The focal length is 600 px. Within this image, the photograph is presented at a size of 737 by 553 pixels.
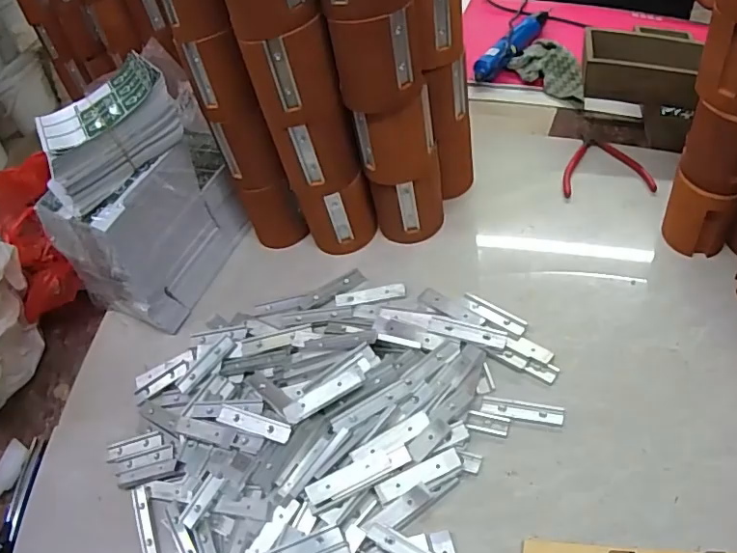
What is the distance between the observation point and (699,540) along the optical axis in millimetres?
420

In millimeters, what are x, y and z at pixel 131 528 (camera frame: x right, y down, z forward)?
(-260, 238, 548)

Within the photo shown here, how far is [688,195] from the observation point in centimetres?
57.8

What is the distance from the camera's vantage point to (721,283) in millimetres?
592

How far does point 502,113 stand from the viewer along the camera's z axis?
881 millimetres

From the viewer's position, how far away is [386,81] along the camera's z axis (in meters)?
0.535

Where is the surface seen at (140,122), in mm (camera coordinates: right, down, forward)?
(-239, -165, 571)

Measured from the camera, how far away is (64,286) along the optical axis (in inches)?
28.67

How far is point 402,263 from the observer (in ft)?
2.276

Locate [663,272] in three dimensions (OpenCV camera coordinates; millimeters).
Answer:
(328, -14, 617)

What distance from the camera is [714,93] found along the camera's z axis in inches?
19.11

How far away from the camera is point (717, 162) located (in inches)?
20.32
